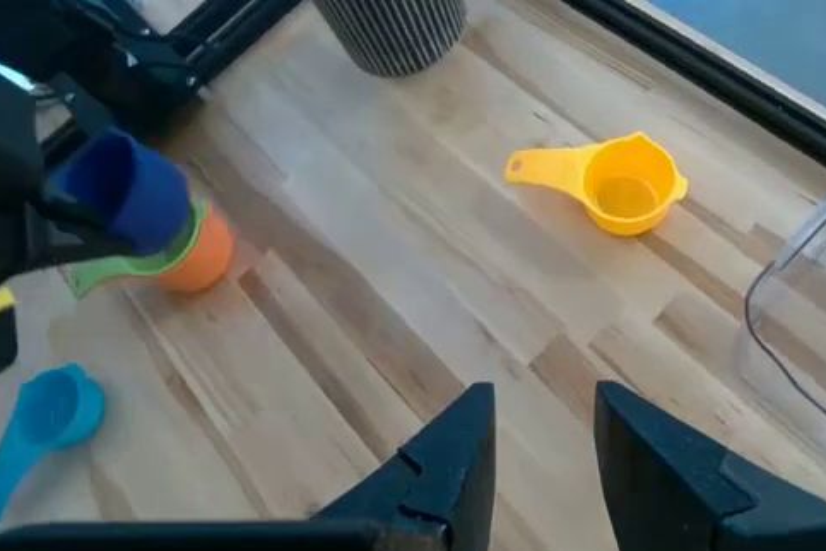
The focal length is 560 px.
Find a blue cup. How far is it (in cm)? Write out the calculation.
Location: (117, 178)
Edges: (86, 148), (179, 231)
Apparent span = sqrt((179 - 86)**2 + (231 - 148)**2) = 125 px
Real span ~ 8.0 cm
Depth = focal length * real span / apparent span = 560 * 8.0 / 125 = 35.8 cm
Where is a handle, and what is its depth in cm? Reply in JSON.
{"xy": [17, 456], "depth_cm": 45.3}
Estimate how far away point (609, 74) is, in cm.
49.4
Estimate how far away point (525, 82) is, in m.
0.510
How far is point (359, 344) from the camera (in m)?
0.461
